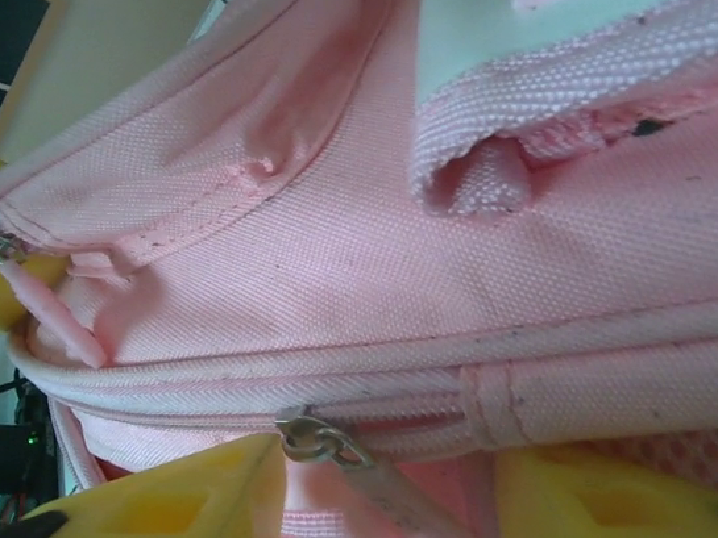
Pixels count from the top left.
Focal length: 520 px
Operator: Hey, which is nearer the camera, point 299,521 or point 50,428? Return JSON.
Robot: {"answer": "point 299,521"}
